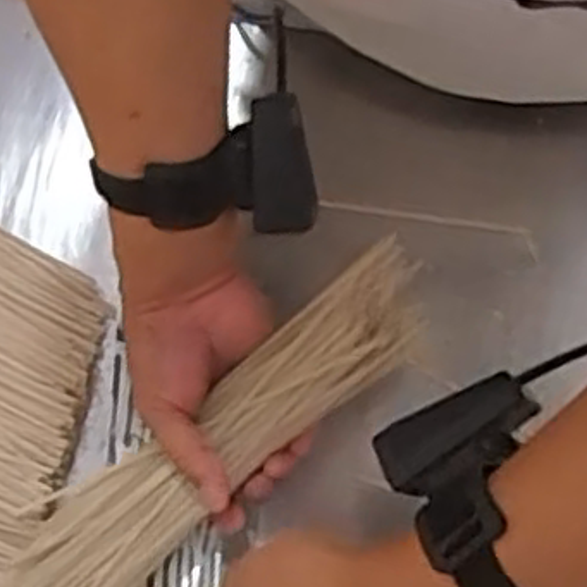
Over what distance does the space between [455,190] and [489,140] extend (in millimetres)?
45

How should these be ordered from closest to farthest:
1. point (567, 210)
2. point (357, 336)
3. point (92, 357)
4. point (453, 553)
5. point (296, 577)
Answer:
point (453, 553), point (296, 577), point (357, 336), point (92, 357), point (567, 210)

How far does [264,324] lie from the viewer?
591mm

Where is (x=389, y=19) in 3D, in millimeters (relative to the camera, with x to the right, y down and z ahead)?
(58, -164, 627)

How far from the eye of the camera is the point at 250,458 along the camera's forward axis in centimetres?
58.3

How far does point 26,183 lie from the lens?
0.692m

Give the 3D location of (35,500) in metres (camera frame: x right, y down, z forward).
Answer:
(-0.150, 0.120, 0.612)

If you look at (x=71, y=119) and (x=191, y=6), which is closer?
(x=191, y=6)

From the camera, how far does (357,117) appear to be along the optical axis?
76.6cm

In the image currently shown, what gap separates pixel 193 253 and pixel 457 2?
0.693 ft

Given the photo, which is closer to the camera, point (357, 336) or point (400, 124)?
point (357, 336)

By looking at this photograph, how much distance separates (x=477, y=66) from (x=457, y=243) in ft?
0.544

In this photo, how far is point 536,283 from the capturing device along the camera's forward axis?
0.738 metres

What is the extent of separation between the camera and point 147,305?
56.1cm

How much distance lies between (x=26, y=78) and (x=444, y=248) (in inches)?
12.45

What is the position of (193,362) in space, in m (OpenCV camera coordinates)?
(-0.054, 0.037, 0.571)

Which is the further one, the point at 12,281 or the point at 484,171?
the point at 484,171

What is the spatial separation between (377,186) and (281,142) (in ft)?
0.761

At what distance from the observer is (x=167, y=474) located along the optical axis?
0.589 m

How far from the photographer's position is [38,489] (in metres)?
0.615

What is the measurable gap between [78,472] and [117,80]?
0.880 ft

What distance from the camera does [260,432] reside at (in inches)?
22.73

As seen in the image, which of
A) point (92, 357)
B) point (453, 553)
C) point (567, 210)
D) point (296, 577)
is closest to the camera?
point (453, 553)
